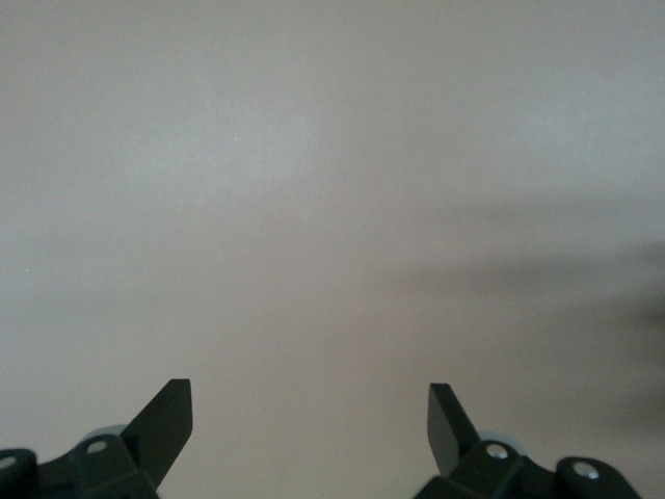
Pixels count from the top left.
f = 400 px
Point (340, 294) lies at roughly 57.5 cm from the camera.
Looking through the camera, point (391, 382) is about 59.4 cm away.
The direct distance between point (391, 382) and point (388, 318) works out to 9.9 cm.
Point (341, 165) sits 54.2 cm from the camera.
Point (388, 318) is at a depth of 57.6 cm.
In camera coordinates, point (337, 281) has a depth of 57.2 cm.
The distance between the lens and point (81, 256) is 59.6 cm.
